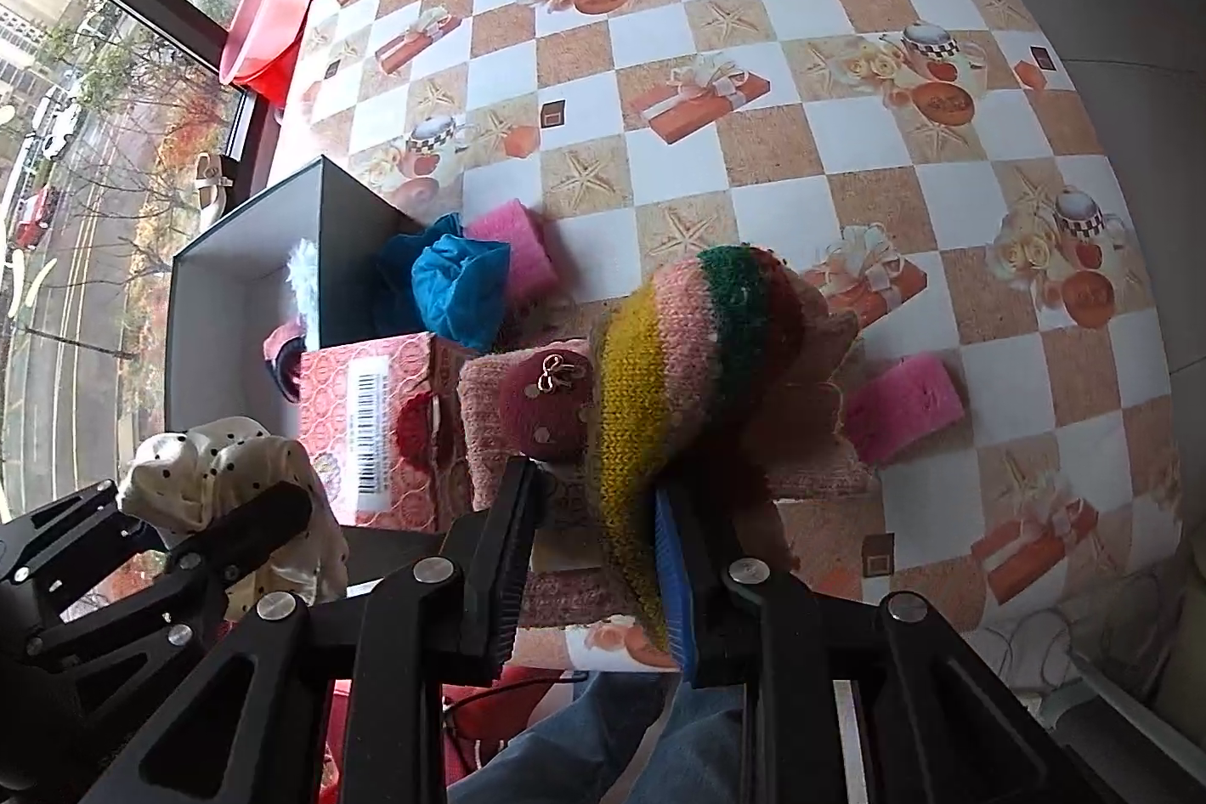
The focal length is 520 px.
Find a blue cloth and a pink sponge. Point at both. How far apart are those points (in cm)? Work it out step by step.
Blue cloth: pixel (457, 274), depth ≈ 30.0 cm
Pink sponge: pixel (910, 401), depth ≈ 25.1 cm
Offset across the image ≈ 26.6 cm
Depth offset = 30.0 - 25.1 = 4.9 cm
Distance = √(offset across the image² + depth offset²) = √(26.6² + 4.9²) = 27.0 cm
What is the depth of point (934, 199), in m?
0.283
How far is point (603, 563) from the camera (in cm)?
11.9
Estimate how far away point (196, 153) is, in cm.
110.0
